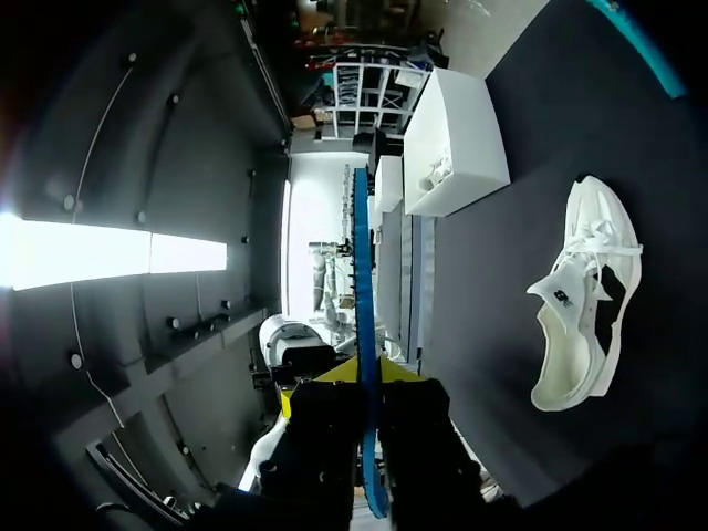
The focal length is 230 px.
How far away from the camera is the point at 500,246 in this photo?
17.77 inches

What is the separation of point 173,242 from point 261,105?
10.731 feet

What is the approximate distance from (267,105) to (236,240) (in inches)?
107.24

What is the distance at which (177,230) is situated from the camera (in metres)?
2.27

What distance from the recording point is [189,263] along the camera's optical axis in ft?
5.12

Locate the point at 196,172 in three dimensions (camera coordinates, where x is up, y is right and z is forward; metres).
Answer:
(1.478, -2.572, 2.470)

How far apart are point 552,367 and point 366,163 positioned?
4896 mm

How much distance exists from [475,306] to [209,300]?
3.90 meters

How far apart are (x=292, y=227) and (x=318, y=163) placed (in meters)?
1.50

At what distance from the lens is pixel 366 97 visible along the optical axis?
132.01 inches

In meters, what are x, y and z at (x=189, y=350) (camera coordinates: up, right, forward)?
(-0.923, -2.147, 2.020)

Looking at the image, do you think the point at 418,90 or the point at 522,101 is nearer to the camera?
the point at 522,101

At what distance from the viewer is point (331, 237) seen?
4592 millimetres

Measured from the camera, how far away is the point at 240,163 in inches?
147.34

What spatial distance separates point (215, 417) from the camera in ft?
8.66

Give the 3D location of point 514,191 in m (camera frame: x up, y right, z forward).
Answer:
(0.162, 0.291, 0.384)

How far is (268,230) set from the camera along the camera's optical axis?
14.989ft

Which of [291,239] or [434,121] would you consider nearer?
[434,121]

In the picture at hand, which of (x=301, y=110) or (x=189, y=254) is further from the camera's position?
(x=301, y=110)

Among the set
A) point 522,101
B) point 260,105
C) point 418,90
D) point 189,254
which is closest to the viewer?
point 522,101

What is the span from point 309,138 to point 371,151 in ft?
5.89

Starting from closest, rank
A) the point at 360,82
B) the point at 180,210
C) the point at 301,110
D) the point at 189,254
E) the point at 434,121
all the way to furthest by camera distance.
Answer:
the point at 434,121
the point at 189,254
the point at 180,210
the point at 360,82
the point at 301,110

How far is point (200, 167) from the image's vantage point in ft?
8.38
